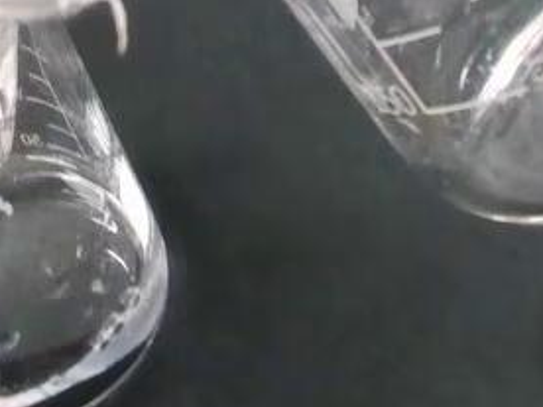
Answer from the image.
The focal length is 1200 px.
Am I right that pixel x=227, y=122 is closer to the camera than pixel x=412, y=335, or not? No
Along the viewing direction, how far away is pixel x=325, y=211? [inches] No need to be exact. Looks like 10 inches.
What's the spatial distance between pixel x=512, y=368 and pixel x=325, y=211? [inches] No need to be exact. My estimate is 2 inches.
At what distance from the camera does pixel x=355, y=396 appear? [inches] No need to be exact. It's 9 inches away.
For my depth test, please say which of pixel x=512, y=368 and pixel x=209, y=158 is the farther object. The farther one is pixel x=209, y=158.
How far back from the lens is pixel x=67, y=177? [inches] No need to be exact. 9 inches from the camera.
